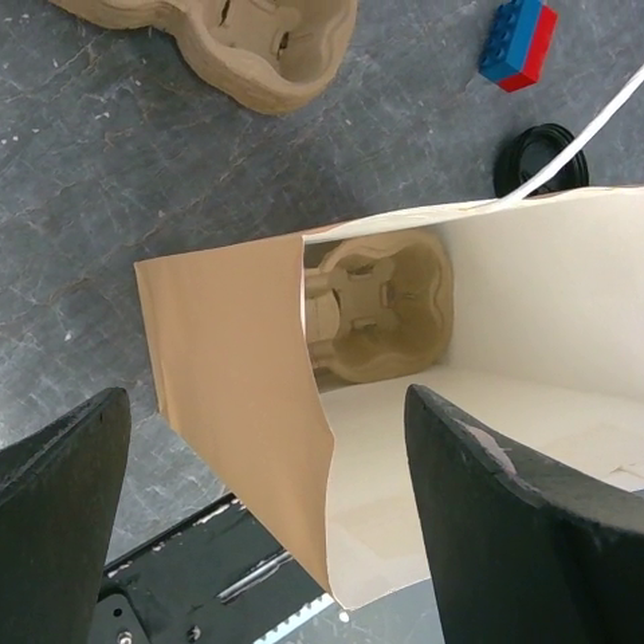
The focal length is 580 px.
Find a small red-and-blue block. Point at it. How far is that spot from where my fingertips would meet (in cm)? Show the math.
Where the fingertips would meet: pixel (264, 396), depth ≈ 14.9 cm
Small red-and-blue block: pixel (517, 46), depth ≈ 47.9 cm
Forward = object depth - fingertip depth = 47.9 - 14.9 = 33.0 cm
Right of the fingertips ≈ 20.6 cm
Down from the fingertips ≈ -25.0 cm
Total distance = √(forward² + right² + down²) = √(33.0² + 20.6² + (-25.0)²) = 46.2 cm
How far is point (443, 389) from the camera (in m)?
0.386
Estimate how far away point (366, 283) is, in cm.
44.9
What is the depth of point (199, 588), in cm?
43.9
